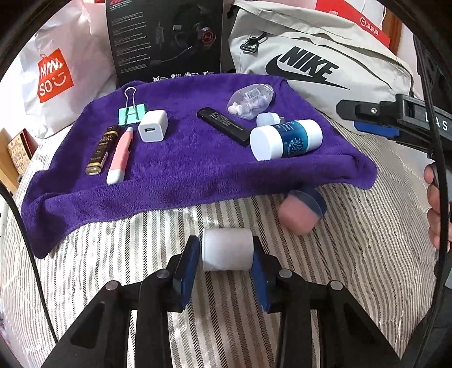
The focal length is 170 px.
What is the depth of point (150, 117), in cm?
16.6
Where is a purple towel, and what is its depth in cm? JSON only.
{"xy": [182, 157], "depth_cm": 16.7}
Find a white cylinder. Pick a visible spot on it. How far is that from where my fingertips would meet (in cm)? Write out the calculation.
Where the fingertips would meet: pixel (223, 242), depth ≈ 13.1 cm
White cylinder: pixel (228, 249), depth ≈ 10.1 cm
Forward = object depth − fingertip depth = 10.1 − 13.1 = -3.0 cm
Right of the fingertips ≈ 0.3 cm
Down from the fingertips ≈ -0.3 cm
Total distance = √(forward² + right² + down²) = √((-3.0)² + 0.3² + (-0.3)²) = 3.0 cm
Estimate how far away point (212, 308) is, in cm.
10.1
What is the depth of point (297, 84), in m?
0.225
